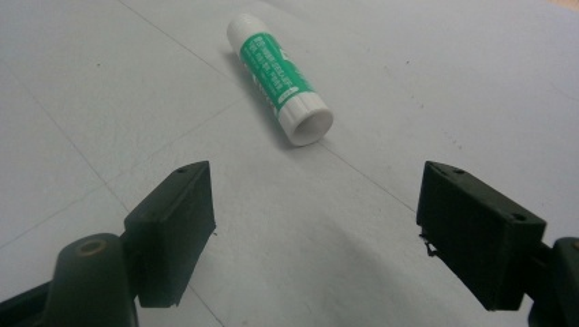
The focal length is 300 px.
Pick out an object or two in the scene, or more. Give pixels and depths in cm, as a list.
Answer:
- glue stick [279, 81]: 15.5 cm

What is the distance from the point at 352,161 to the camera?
16.0 centimetres

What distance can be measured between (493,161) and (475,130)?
24mm

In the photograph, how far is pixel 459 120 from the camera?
0.604ft

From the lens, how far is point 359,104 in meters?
0.186

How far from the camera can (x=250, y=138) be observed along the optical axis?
0.164 m

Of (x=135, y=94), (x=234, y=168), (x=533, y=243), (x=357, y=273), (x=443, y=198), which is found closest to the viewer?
(x=533, y=243)

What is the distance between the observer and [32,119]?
6.37 inches

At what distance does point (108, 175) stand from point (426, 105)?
18.7 centimetres

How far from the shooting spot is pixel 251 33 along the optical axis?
0.177m

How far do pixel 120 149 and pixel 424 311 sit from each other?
0.161 m

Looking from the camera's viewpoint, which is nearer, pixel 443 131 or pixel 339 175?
pixel 339 175

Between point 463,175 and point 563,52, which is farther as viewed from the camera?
point 563,52

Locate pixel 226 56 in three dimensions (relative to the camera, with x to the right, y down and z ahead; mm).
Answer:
(-43, -73, 204)

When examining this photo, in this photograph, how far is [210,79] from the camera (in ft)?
0.620

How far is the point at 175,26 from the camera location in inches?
8.68

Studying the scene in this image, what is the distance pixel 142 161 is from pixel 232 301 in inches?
3.30

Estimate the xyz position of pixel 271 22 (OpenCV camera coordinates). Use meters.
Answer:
(-0.014, -0.111, 0.232)
